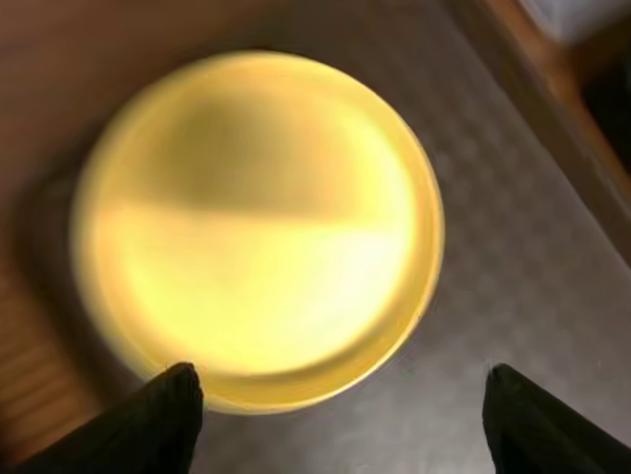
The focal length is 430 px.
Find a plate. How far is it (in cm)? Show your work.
Position in the image: (260, 217)
Opposite edges: (90, 156), (425, 308)
Apparent span = √((425 − 90)² + (308 − 156)²) = 368 px
True span ≈ 20.8 cm
Distance from the camera = focal length × true span / apparent span = 430 × 20.8 / 368 = 24.3 cm
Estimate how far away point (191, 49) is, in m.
0.25
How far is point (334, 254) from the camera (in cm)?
23.8
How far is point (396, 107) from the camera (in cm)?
25.1
